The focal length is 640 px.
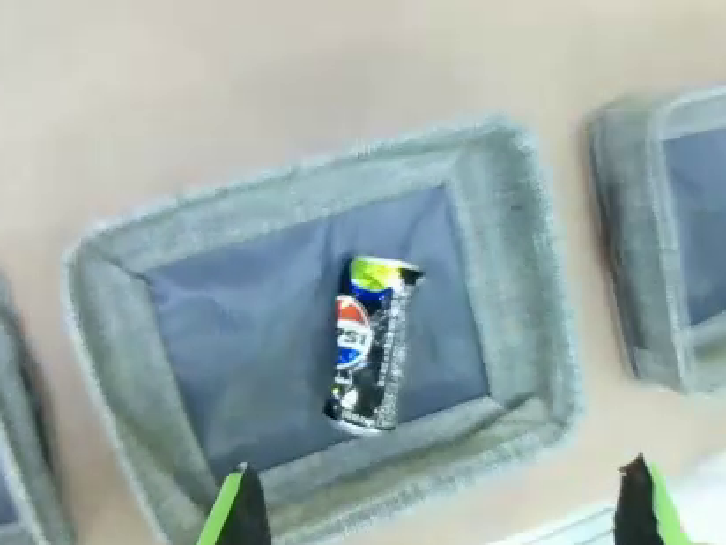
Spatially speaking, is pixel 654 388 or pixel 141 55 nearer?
pixel 141 55

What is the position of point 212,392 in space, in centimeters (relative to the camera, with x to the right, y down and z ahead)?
(-10.2, 7.9, 41.6)

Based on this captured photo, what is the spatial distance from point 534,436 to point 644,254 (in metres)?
0.149

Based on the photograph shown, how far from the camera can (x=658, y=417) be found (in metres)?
0.502

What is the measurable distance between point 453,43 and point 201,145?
190 millimetres

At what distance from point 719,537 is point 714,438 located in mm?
155

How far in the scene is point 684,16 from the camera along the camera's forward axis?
0.471 meters

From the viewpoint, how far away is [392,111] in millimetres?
432

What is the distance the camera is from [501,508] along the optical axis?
480 mm

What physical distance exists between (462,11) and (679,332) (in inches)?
10.83

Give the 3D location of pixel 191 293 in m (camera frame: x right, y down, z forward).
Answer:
(-0.112, 0.013, 0.408)

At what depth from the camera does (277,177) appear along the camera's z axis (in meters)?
0.345

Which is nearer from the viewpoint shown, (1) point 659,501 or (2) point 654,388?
(1) point 659,501

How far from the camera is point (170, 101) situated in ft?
1.322

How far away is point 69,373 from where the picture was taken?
1.320 ft

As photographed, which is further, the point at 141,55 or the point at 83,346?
the point at 141,55

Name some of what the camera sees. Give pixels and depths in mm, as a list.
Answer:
- can (369, 337): 395 mm

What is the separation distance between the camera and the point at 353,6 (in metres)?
0.420
